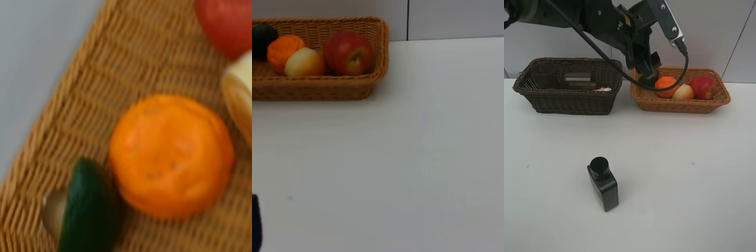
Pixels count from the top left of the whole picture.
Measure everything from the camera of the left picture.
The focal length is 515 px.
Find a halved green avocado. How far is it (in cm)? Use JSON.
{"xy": [85, 217], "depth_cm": 27.9}
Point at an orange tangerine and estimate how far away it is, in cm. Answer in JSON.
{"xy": [171, 154], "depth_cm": 28.4}
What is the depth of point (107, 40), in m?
0.35
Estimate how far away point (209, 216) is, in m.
0.31
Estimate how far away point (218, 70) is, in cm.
34.6
